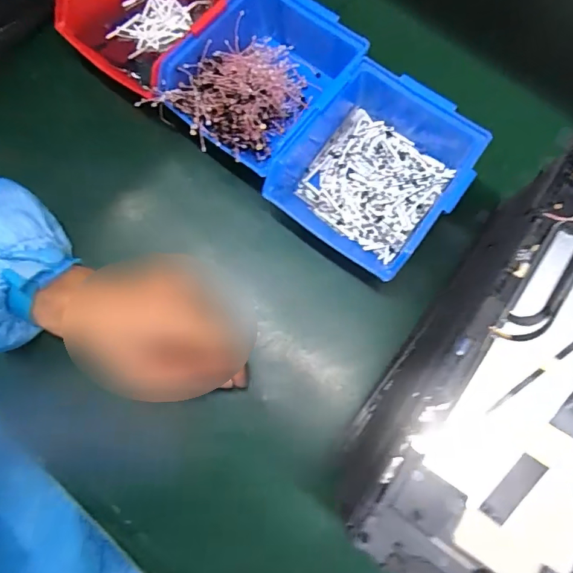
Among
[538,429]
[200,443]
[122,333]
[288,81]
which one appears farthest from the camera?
[288,81]

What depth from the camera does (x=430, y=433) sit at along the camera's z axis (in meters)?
0.209

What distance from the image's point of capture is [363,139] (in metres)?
0.404

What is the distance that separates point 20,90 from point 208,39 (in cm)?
20.1

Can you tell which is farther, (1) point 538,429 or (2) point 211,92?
(2) point 211,92

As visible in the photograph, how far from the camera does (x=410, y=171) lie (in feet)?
1.299

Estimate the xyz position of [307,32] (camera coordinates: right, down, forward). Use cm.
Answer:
(1.8, -22.1, 39.4)

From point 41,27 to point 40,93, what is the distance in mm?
62

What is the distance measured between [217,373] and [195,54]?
26.4cm

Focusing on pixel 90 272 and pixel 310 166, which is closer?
pixel 90 272

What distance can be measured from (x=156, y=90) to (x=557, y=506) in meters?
0.385

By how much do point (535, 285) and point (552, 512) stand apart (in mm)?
100

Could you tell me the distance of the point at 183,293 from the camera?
12.86 inches

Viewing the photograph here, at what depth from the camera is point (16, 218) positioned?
363mm

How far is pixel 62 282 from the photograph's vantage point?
345 mm

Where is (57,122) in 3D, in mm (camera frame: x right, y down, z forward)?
(-225, -162, 462)

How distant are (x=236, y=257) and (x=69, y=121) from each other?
22.5cm

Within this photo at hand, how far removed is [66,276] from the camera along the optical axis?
0.345 metres

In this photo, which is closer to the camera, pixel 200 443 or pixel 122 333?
pixel 122 333

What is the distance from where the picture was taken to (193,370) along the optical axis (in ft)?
1.147

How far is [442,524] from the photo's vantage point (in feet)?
0.663

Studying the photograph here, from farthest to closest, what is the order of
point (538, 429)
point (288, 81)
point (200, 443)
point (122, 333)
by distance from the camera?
point (288, 81) > point (200, 443) > point (122, 333) > point (538, 429)

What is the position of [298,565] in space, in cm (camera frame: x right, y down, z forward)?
(0.9, 20.1, 35.0)
